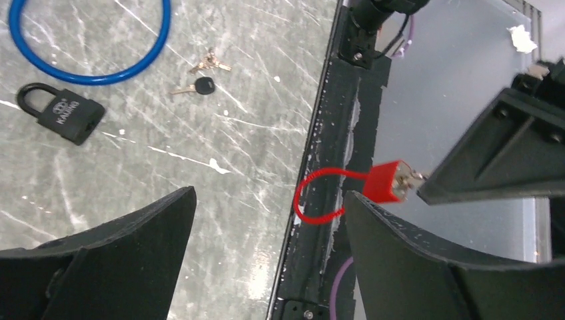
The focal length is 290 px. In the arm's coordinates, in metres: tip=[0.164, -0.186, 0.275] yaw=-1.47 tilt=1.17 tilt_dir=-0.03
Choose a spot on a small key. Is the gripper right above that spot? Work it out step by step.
Small key: at (202, 87)
Going straight down, the gripper lands at: (218, 222)
Gap right in the image ≈ -0.037 m
Gap up in the image ≈ 0.194 m
Image right, in the arm's axes = (cos(yaw), sin(yaw)) = (cos(-1.47), sin(-1.47)) = (0.101, -0.995)
Image up, in the arm's axes = (-sin(yaw), cos(yaw)) = (0.995, 0.101)
Move = gap right * image right + gap up * image up = -0.037 * (0.101, -0.995) + 0.194 * (0.995, 0.101) = (0.189, 0.056) m
New position = tip + move = (0.164, -0.186) + (0.189, 0.056) = (0.353, -0.130) m
Length of the move = sqrt(0.189^2 + 0.056^2) = 0.197 m
Lined up (within 0.02 m)? 0.197 >= 0.02, so no
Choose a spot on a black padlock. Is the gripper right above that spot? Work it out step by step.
Black padlock: at (71, 116)
Going straight down, the gripper lands at: (218, 222)
Gap right in the image ≈ -0.184 m
Gap up in the image ≈ 0.115 m
Image right, in the arm's axes = (cos(yaw), sin(yaw)) = (cos(-1.47), sin(-1.47)) = (0.101, -0.995)
Image up, in the arm's axes = (-sin(yaw), cos(yaw)) = (0.995, 0.101)
Move = gap right * image right + gap up * image up = -0.184 * (0.101, -0.995) + 0.115 * (0.995, 0.101) = (0.096, 0.195) m
New position = tip + move = (0.164, -0.186) + (0.096, 0.195) = (0.260, 0.009) m
Length of the move = sqrt(0.096^2 + 0.195^2) = 0.217 m
Lined up (within 0.02 m)? 0.217 >= 0.02, so no
